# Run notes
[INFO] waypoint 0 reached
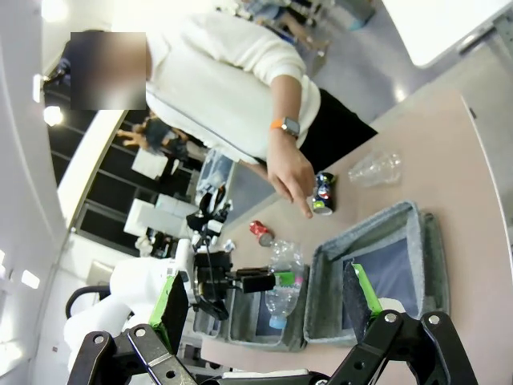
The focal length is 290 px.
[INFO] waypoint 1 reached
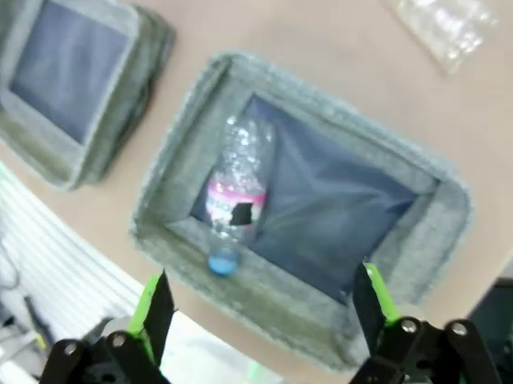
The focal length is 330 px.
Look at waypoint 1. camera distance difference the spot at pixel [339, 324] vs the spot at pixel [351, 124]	81 mm
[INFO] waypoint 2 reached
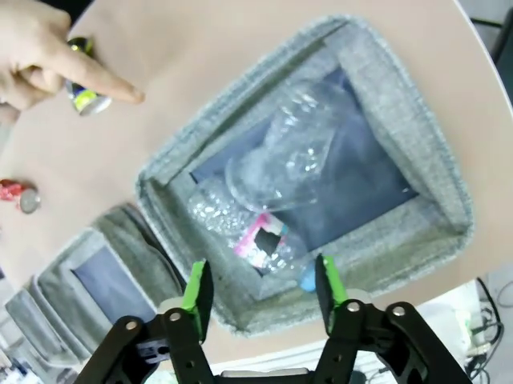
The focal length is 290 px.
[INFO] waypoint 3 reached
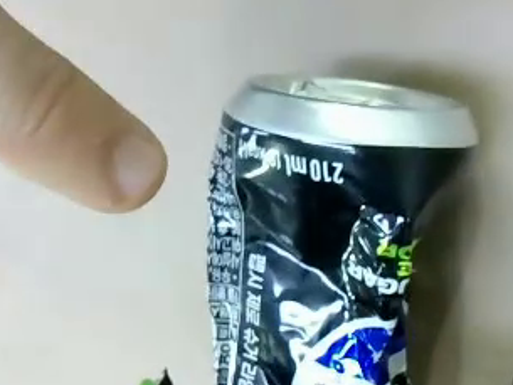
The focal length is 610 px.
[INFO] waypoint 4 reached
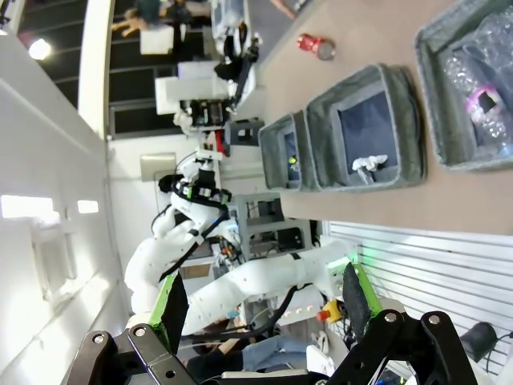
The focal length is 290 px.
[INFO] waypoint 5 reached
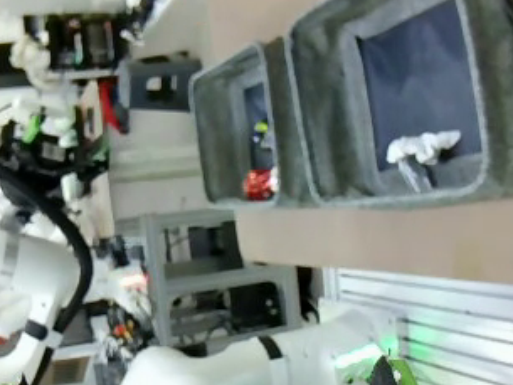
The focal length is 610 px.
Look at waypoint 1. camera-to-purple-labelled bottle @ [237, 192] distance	325 mm
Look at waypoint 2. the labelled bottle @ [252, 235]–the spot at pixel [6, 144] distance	583 mm
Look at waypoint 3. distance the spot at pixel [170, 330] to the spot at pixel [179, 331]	4 mm
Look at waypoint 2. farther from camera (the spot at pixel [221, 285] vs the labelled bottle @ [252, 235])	the spot at pixel [221, 285]
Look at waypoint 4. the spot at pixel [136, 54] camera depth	5110 mm
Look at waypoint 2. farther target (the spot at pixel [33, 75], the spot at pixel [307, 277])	the spot at pixel [307, 277]
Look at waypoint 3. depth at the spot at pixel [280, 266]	113 mm
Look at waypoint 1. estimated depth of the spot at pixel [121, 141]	385 mm
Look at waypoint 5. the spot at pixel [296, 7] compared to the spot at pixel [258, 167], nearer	the spot at pixel [296, 7]
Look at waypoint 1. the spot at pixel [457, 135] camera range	323 mm
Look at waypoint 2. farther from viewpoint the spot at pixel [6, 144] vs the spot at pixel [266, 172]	the spot at pixel [6, 144]
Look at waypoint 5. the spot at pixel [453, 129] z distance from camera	597 mm
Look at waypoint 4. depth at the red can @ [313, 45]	679 mm
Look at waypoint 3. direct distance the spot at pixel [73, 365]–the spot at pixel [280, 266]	164 mm
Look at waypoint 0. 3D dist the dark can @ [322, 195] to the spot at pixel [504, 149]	1101 mm
